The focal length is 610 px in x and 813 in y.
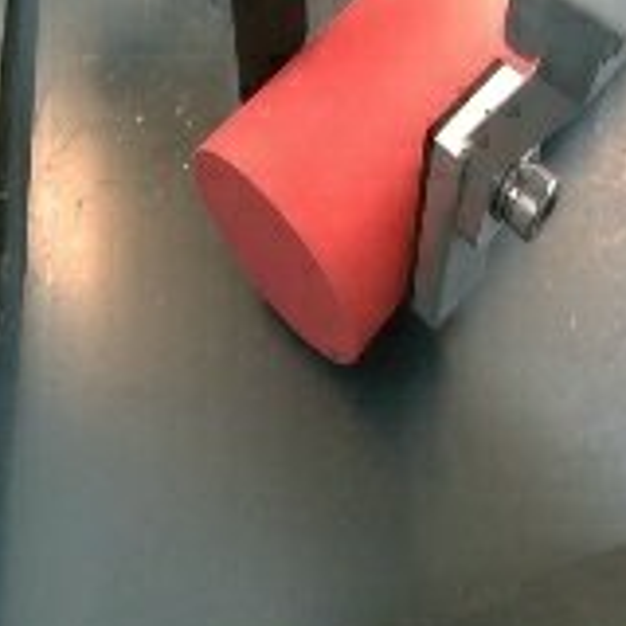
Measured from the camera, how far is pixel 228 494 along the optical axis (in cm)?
13.9

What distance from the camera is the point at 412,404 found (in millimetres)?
143

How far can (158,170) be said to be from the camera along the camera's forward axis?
0.184 metres

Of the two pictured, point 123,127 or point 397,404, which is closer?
point 397,404

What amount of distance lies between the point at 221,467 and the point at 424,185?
0.066m

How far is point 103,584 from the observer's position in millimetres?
133

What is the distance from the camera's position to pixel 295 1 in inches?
5.96

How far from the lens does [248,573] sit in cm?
13.1

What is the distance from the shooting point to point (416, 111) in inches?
5.42

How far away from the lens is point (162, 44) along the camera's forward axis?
208 mm

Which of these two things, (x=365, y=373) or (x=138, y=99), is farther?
(x=138, y=99)

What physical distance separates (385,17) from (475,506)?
0.292 ft

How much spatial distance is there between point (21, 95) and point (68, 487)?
11.3 centimetres

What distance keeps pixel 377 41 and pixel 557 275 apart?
6.3 cm

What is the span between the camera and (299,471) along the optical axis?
0.139 m

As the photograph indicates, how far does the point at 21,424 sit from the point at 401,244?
0.323ft

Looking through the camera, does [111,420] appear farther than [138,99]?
No

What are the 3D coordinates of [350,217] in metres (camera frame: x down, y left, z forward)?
(-0.015, -0.008, 0.129)

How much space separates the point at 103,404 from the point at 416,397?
0.077 meters

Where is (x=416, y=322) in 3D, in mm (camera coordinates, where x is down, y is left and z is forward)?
(2, -26, 152)

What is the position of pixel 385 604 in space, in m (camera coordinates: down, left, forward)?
(0.045, -0.015, 0.125)

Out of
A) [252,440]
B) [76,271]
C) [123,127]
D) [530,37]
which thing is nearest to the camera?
[530,37]

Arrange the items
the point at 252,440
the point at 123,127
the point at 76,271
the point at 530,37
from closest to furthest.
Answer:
the point at 530,37, the point at 252,440, the point at 76,271, the point at 123,127
